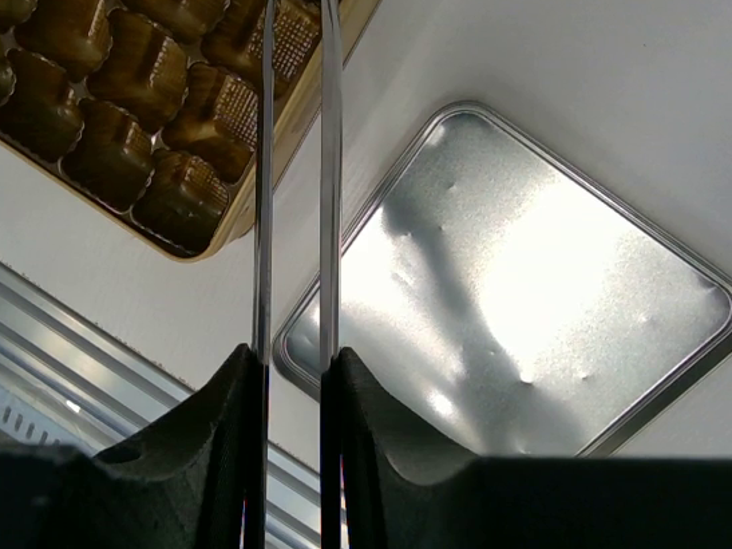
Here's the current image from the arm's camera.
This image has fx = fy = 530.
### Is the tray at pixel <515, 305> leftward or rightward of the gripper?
Right

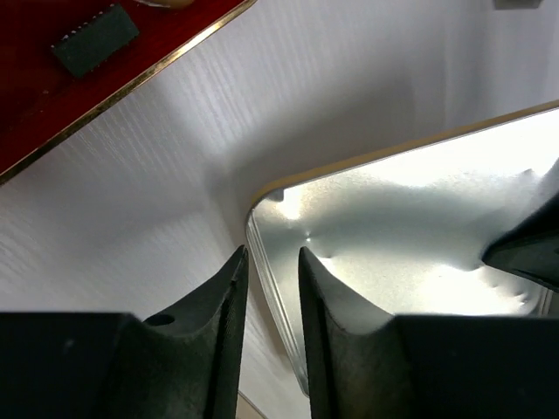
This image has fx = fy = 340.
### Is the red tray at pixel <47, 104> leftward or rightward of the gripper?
Left

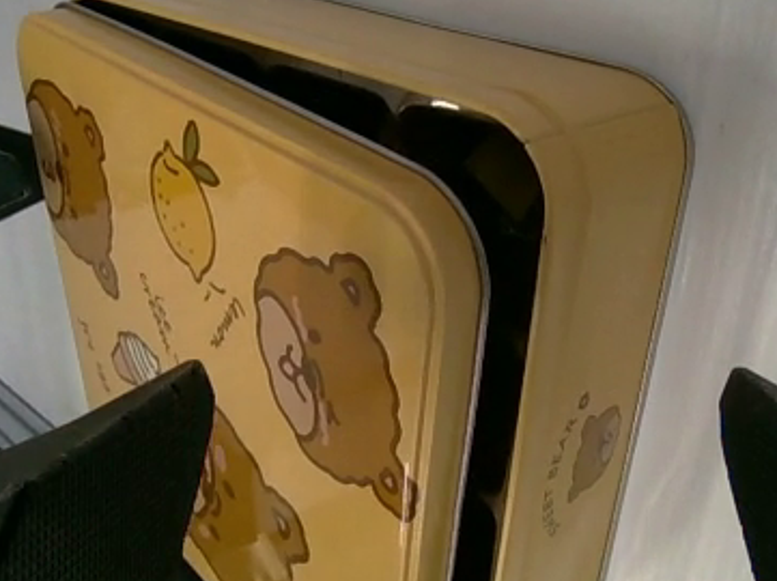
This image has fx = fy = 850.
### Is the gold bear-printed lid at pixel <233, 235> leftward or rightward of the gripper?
Left

